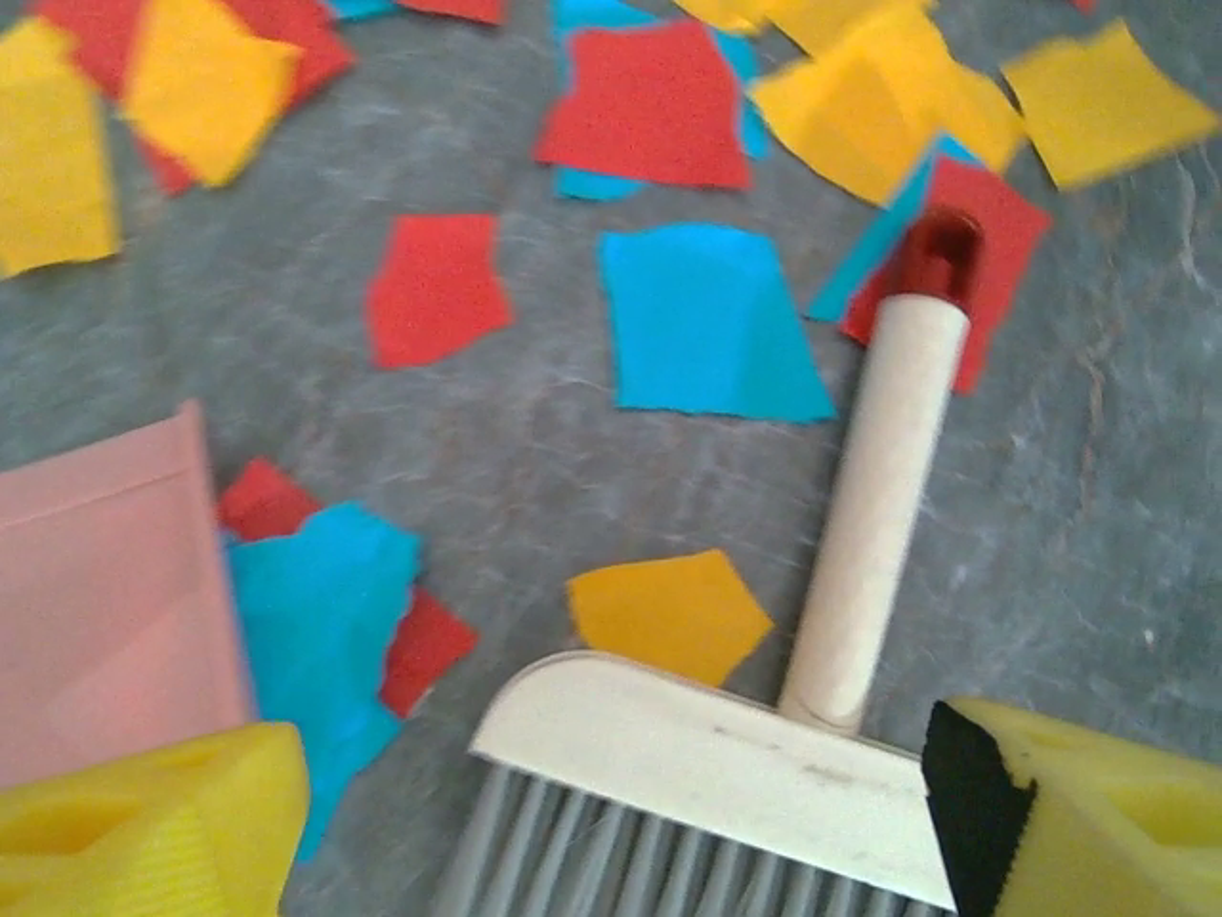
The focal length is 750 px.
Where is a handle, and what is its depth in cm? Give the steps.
Position in the image: (923, 329)
Edge pixels: (814, 723), (929, 297)
Apparent size = √((929 - 814)² + (723 - 297)²) = 441 px
Physical size ≈ 11.5 cm
Distance from the camera = focal length · physical size / apparent size = 750 · 11.5 / 441 = 19.6 cm
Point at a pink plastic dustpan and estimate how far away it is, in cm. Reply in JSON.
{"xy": [121, 648], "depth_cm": 18.9}
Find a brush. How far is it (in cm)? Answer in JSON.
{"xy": [642, 793], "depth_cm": 17.5}
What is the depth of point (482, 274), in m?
0.215
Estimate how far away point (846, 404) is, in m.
0.215
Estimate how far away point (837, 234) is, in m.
0.224
